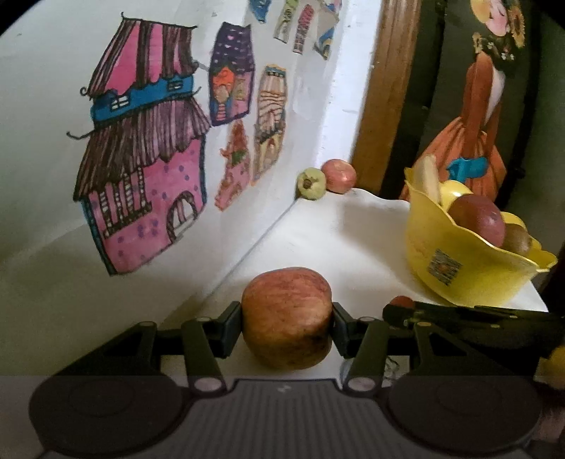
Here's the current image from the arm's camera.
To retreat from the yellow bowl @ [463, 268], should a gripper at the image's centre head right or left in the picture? Left.
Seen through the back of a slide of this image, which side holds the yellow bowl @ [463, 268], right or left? Left.
